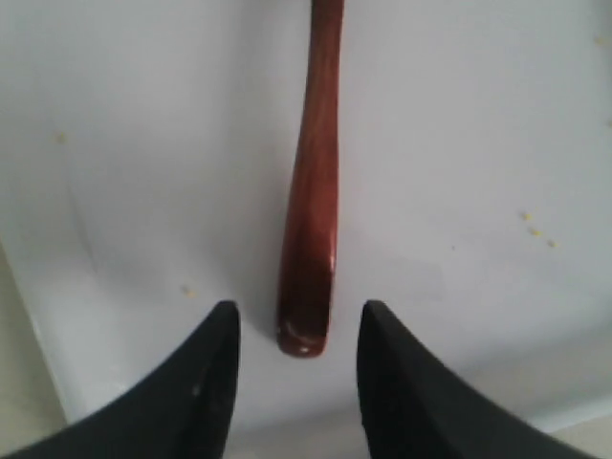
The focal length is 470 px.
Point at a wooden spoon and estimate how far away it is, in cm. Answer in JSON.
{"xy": [315, 220], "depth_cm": 12.1}
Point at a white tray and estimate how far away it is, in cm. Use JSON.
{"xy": [478, 143], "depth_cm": 13.7}
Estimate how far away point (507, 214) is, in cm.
13.9
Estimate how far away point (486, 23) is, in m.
0.134
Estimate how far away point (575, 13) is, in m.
0.135
